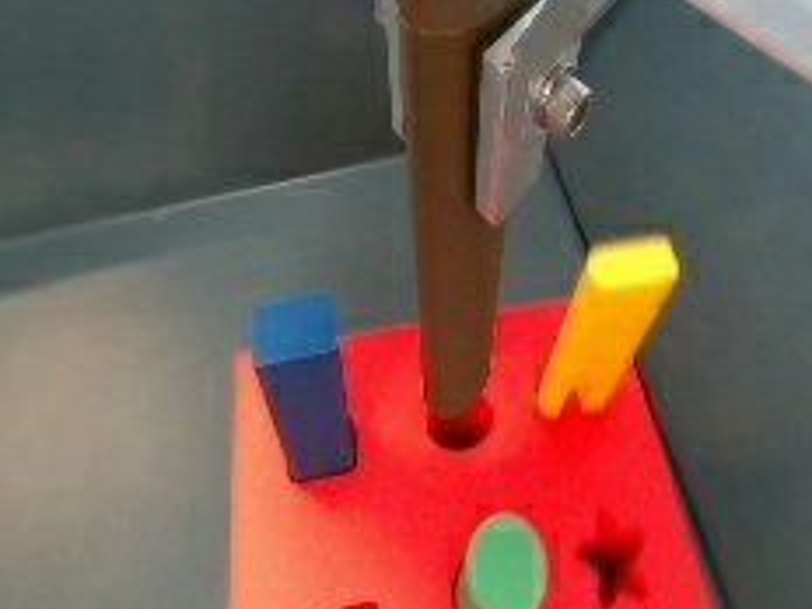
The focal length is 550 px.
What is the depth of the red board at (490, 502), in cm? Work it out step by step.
True size ≈ 23.2 cm
Edge pixels: (232, 502), (677, 502)
Apparent size = 677 - 232 = 445 px
Depth = focal length × true size / apparent size = 550 × 23.2 / 445 = 28.7 cm
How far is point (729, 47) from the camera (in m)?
0.367
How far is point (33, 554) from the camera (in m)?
0.302
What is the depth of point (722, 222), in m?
0.350
